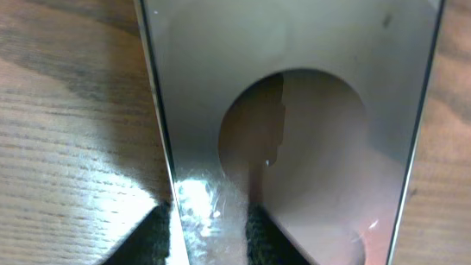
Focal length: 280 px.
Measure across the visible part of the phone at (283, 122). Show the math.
True span ≈ 7.8 cm
Edges: (159, 122), (418, 122)
Span in pixels = 418 - 159 = 259 px
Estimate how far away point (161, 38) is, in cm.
7.1
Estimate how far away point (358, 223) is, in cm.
10.1
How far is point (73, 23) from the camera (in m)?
0.075
